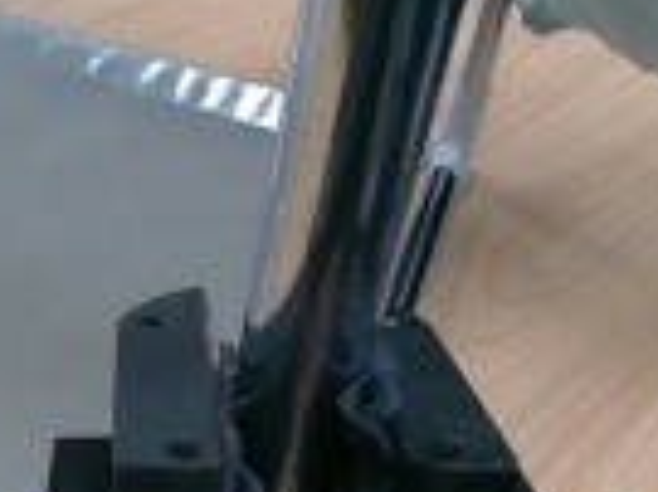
What's the depth of the spot at pixel [246, 236] in this frame? Tell me briefly.
=> Maybe 11.5 inches.
I'm trying to tell which is farther from the camera, the spot at pixel [348, 80] or the spot at pixel [523, 172]. Tell me briefly.
=> Looks like the spot at pixel [523, 172].
distance the spot at pixel [197, 46] and the spot at pixel [124, 60]
Tell me briefly.
=> Roughly 1.5 inches in a straight line.
What's the depth to the spot at pixel [124, 60]? Answer in a sentence.
=> It's 14.6 inches away.
How far is the spot at pixel [246, 236] away from the spot at pixel [304, 153]? Answer in a sentence.
=> I get 8.4 inches.
depth from camera for the spot at pixel [99, 85]
Answer in a sentence.
=> It's roughly 14.0 inches from the lens.
camera distance: the spot at pixel [197, 46] less than the spot at pixel [304, 153]? Answer yes or no.
=> no
How far is the spot at pixel [99, 85] away from the spot at pixel [348, 80]? Tell me briefly.
=> About 11.5 inches.
